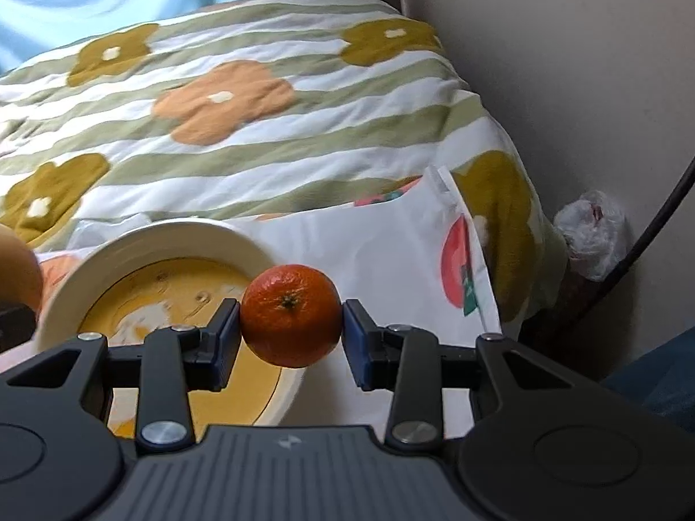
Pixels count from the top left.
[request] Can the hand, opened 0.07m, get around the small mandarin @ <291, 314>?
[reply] Yes.
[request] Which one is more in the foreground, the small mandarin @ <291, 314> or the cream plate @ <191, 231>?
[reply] The small mandarin.
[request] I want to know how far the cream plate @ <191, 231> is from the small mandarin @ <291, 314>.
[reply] Around 216mm.
